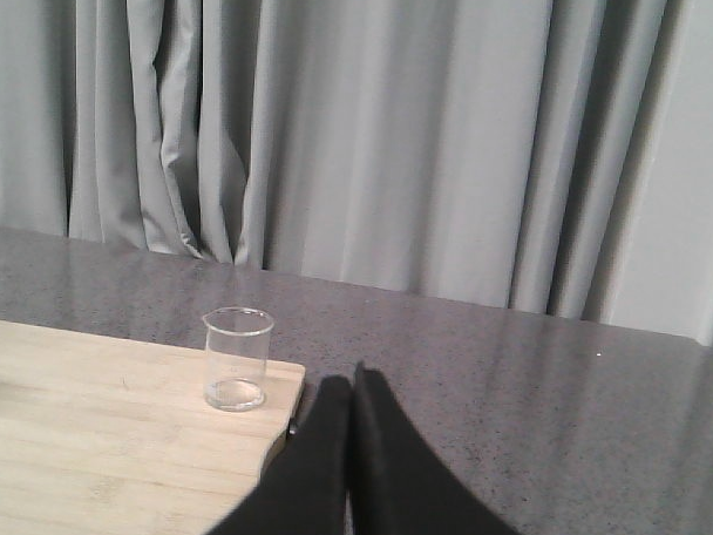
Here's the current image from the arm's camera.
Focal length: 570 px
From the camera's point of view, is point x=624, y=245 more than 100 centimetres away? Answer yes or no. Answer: No.
